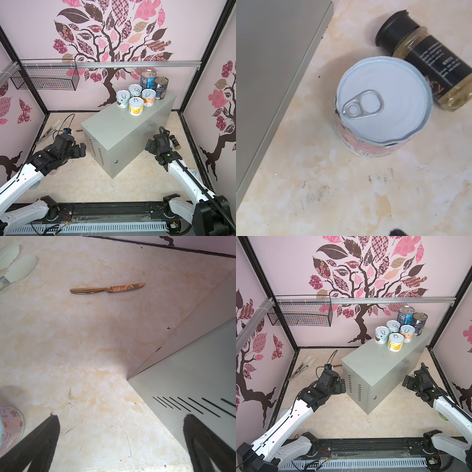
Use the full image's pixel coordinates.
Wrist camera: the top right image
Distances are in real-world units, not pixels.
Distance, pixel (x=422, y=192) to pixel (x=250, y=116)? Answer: 177 mm.
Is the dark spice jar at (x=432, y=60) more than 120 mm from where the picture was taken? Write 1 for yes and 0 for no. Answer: 1
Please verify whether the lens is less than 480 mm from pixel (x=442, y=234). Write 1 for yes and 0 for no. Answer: 1
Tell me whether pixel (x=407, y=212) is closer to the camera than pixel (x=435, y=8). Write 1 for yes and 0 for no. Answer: 1
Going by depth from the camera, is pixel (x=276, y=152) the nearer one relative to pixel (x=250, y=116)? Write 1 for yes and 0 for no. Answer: 0
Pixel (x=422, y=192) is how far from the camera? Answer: 235 mm.
